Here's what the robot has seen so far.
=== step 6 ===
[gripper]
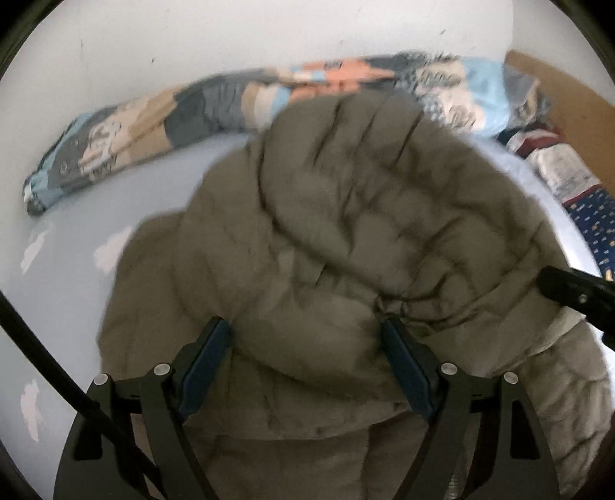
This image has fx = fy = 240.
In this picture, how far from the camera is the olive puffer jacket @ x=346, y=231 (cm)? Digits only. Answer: 13.4
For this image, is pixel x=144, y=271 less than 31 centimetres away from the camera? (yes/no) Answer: Yes.
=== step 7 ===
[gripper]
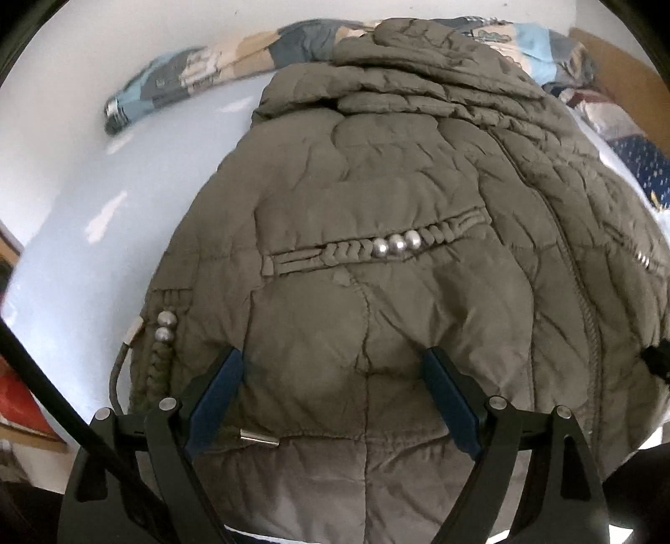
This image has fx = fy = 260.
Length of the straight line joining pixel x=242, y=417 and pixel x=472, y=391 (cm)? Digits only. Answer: 9.3
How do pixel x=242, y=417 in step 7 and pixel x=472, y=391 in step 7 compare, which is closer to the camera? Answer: pixel x=472, y=391 in step 7
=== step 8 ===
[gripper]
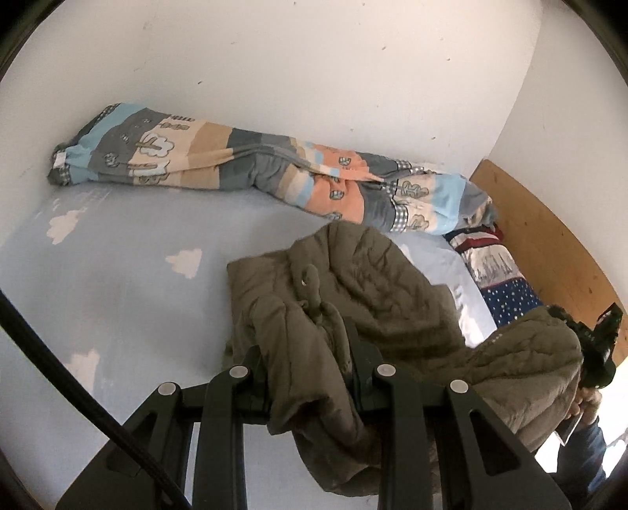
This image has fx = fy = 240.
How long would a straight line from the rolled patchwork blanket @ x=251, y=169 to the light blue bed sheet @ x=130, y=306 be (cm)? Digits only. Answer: 47.8
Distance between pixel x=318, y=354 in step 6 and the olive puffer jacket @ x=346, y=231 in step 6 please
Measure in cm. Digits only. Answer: 7.0
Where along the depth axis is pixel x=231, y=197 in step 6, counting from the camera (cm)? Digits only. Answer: 13.3
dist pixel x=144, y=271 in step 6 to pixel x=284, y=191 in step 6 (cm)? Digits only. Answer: 11.3
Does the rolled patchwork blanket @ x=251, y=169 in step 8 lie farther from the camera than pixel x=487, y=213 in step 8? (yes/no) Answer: No.
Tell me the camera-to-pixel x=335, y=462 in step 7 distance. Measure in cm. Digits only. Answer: 8.3
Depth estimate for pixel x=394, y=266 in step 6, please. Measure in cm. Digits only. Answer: 12.5
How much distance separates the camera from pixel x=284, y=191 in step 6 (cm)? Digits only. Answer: 12.6
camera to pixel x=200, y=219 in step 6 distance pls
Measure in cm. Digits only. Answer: 13.6
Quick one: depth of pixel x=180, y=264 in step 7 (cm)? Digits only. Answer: 13.0
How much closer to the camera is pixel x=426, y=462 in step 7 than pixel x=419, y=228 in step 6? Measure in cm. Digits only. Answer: 5.6
